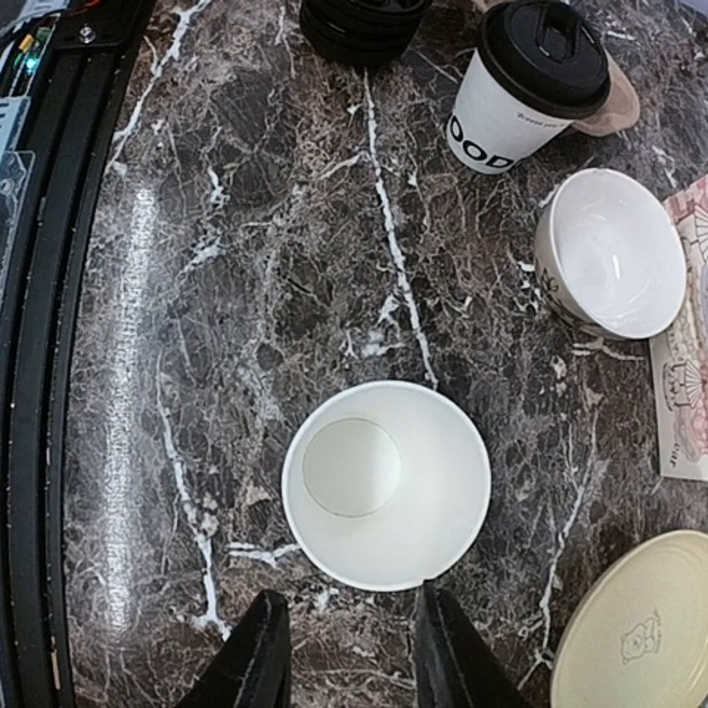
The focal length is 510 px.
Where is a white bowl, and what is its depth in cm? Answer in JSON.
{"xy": [387, 465], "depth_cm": 30.2}
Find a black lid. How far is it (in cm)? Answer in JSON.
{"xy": [537, 44], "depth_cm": 23.4}
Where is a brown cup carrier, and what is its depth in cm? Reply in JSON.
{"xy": [620, 111], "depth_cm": 34.2}
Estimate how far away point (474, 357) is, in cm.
32.9
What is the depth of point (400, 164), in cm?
34.2
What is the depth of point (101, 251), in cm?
30.1
